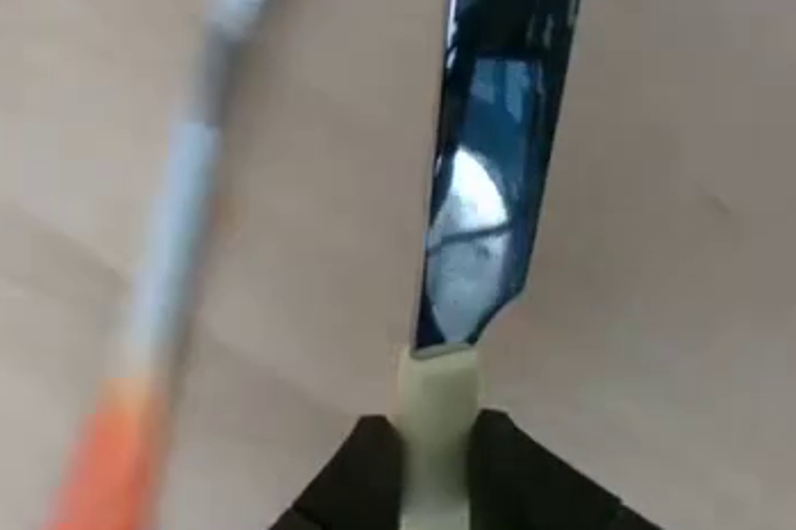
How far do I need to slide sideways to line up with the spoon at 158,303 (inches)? Left 1.8 in
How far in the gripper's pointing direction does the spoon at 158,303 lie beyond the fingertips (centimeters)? 2.7 cm
